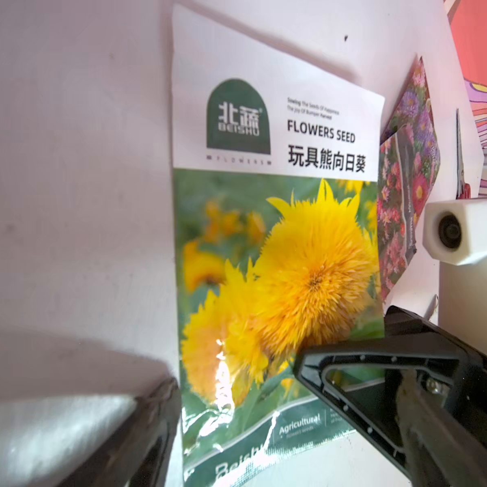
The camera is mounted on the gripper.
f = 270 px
How far in front of the tool tip does the sunflower packet at (x=273, y=253) sit along the gripper's axis, ignoring sideways offset (centimeters)?
4.3
How far should the fingers shift up or down, in the wrist frame, to be in line with the sunflower packet at (x=273, y=253) (centimeters)?
up: 2.8
Lateral offset, tool tip to the sunflower packet at (x=273, y=253) (centimeters)?
left: 0.5
